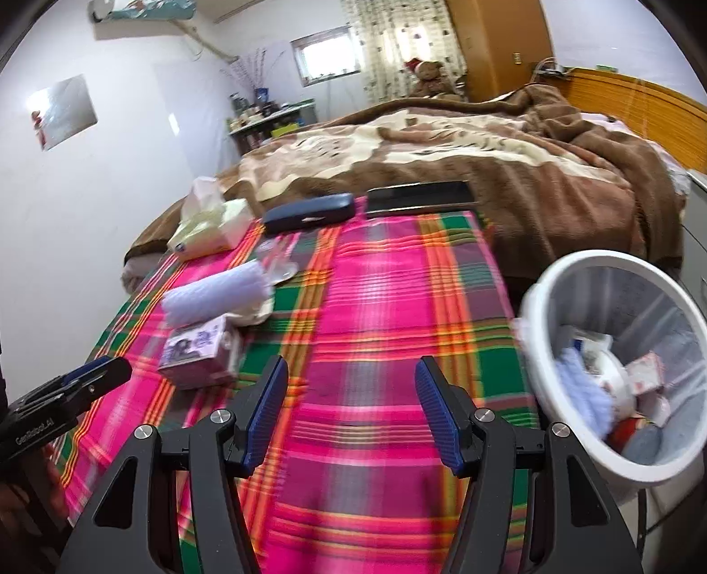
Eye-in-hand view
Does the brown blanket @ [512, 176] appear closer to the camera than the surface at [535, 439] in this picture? Nope
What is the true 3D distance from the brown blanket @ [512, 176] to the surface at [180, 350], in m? 0.649m
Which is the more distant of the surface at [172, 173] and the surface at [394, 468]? The surface at [172, 173]
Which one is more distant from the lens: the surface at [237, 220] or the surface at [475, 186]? The surface at [475, 186]
